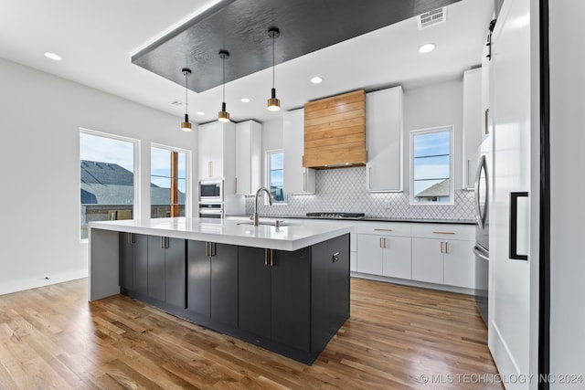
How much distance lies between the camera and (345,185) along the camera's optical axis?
464 cm

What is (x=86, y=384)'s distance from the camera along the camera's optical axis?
1604mm

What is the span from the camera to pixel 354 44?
9.43 ft

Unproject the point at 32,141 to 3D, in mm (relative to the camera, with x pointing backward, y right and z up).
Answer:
(-3436, -3429, 711)

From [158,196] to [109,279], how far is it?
223cm

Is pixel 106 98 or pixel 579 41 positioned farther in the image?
pixel 106 98

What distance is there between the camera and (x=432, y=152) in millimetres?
3922

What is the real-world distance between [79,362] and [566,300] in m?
2.77

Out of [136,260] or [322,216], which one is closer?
[136,260]

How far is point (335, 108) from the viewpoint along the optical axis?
4172 mm

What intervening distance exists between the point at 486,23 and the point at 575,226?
2.47 meters

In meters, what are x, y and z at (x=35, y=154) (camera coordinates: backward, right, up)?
(-3.46, -3.41, 0.53)

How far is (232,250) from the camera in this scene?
2.15 meters

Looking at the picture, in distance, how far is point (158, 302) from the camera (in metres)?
2.76

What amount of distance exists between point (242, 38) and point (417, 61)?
2.15 m

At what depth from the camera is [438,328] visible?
2350mm

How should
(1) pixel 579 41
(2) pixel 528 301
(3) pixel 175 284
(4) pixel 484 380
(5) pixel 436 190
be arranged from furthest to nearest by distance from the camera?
(5) pixel 436 190 → (3) pixel 175 284 → (4) pixel 484 380 → (2) pixel 528 301 → (1) pixel 579 41

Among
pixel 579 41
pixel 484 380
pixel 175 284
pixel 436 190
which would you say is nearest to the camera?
pixel 579 41

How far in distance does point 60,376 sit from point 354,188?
406cm

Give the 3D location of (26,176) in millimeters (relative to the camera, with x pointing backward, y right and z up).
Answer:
(-3385, -3450, 238)

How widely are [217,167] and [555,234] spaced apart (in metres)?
5.24

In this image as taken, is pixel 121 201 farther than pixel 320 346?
Yes

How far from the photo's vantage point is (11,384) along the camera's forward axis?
5.28ft
